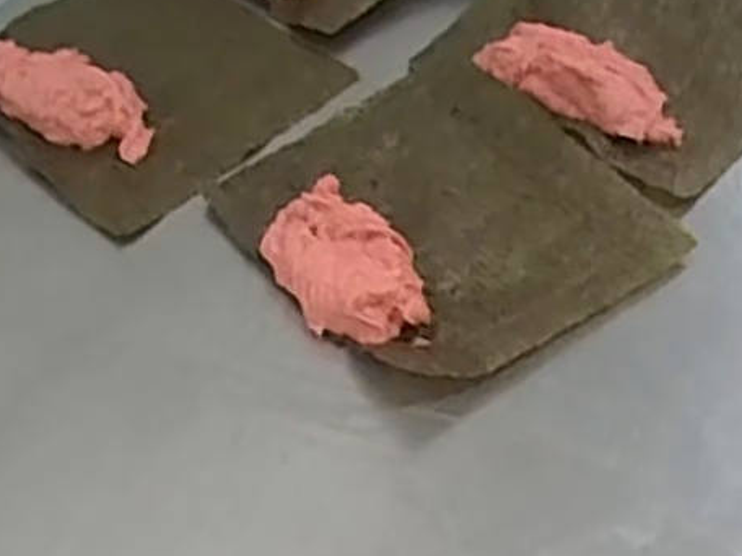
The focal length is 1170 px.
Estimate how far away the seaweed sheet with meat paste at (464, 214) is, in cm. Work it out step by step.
Opposite edges: (209, 196), (694, 242)
True size ~ 25.8 cm
Size in pixels = sqrt((694 - 209)**2 + (242 - 196)**2) = 487 px
Distance = focal length * true size / size in pixels = 1170 * 25.8 / 487 = 62.0 cm
